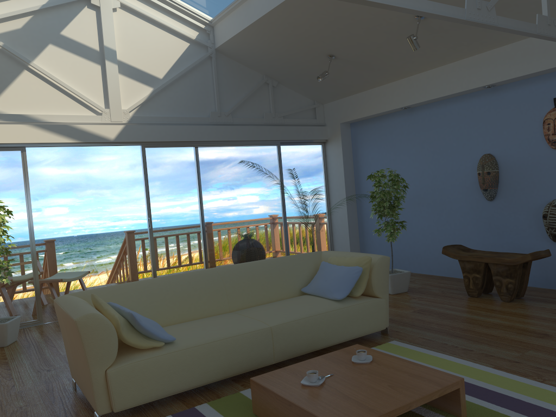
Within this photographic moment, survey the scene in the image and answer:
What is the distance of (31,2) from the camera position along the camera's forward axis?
5.37m

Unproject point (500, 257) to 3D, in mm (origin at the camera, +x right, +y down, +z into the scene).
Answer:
(2131, 471, 4615)

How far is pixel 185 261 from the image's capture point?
20.5ft

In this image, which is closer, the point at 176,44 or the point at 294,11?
the point at 294,11

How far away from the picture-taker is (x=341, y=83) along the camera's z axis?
6.68 meters

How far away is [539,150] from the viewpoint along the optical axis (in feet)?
16.3

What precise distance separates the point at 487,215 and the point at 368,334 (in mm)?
2625

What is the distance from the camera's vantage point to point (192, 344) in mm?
2978

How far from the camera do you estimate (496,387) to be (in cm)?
275

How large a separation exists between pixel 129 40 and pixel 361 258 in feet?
13.4

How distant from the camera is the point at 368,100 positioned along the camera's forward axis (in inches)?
263

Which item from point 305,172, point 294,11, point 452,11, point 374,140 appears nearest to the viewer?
point 452,11

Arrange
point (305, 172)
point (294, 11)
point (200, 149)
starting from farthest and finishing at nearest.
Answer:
1. point (305, 172)
2. point (200, 149)
3. point (294, 11)

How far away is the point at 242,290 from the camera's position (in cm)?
388

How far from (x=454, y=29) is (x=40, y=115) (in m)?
4.53

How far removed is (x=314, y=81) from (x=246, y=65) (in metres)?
0.99

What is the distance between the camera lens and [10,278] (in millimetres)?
5221

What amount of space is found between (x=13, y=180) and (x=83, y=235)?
6862mm

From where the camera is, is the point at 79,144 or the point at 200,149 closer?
the point at 79,144

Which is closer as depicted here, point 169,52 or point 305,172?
point 169,52

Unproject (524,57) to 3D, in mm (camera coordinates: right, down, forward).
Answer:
(2468, -1507, 4816)

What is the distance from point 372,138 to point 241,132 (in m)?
1.89

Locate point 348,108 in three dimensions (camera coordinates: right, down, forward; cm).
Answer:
(104, -146, 704)
